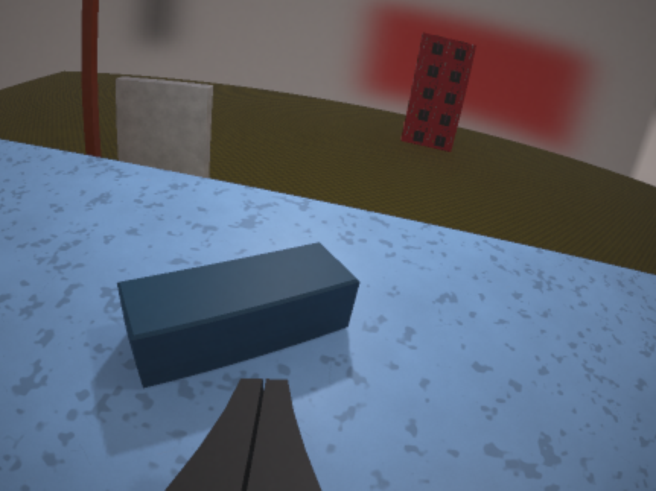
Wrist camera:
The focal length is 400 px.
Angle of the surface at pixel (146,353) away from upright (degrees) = 0
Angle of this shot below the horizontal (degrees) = 32
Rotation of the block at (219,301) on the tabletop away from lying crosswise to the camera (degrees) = 33
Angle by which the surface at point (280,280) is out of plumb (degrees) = 90
